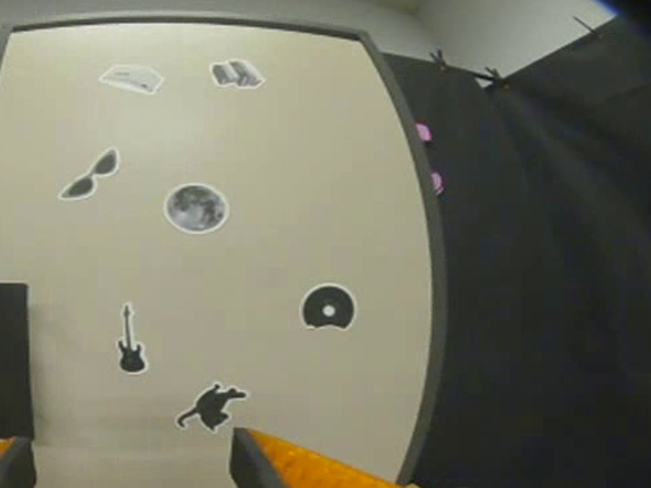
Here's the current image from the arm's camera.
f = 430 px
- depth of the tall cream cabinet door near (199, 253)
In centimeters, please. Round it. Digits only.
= 29
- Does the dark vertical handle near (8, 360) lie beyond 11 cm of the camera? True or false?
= True
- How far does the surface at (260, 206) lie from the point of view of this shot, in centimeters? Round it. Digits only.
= 32
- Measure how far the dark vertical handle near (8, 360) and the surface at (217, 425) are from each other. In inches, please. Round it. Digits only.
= 6
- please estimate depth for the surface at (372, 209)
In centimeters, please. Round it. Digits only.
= 36
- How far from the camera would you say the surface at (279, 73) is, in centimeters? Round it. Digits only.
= 35
